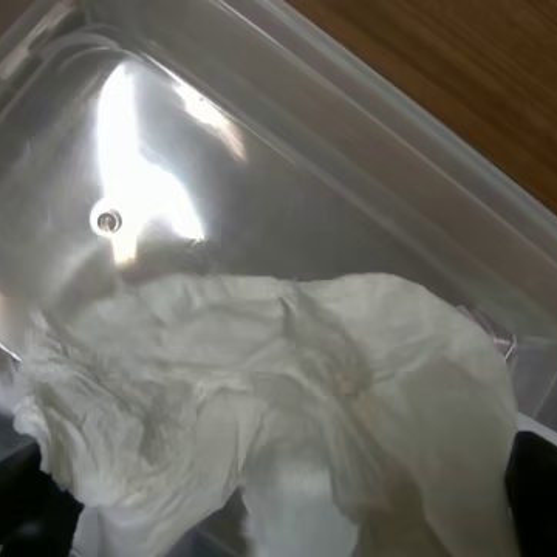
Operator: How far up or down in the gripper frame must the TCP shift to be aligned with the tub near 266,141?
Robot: 0.9 in up
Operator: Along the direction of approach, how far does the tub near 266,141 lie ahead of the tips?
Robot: 7.6 in
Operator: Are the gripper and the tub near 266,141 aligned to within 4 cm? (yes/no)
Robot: yes
